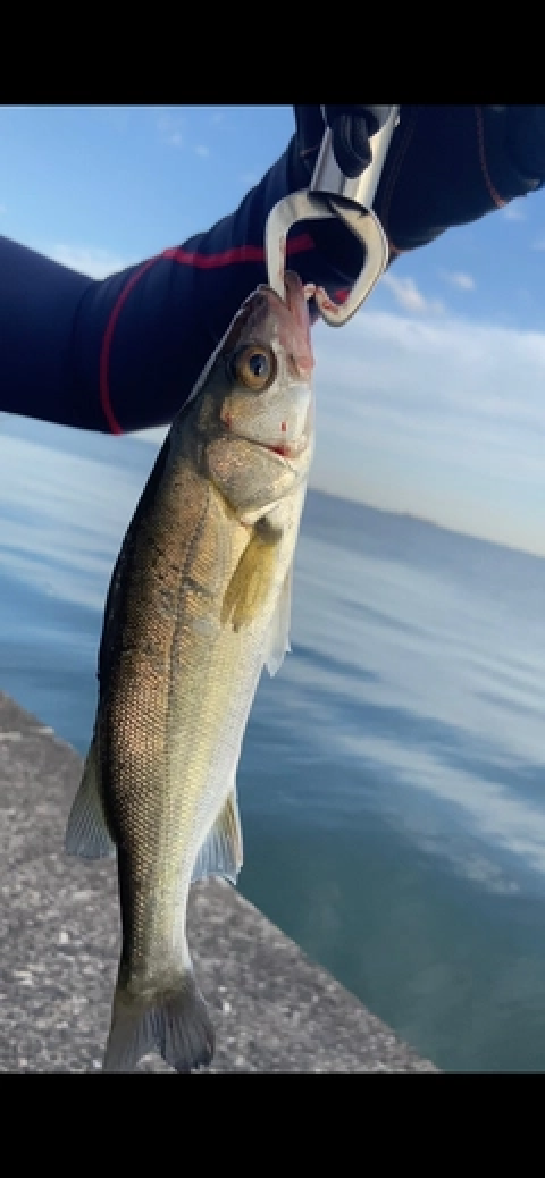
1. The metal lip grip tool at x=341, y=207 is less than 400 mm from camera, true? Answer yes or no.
No.
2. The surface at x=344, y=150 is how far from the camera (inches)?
27.1 in.
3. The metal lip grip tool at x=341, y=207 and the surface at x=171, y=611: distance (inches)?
7.5 in.
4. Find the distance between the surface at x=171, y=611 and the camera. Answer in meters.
0.627 m.
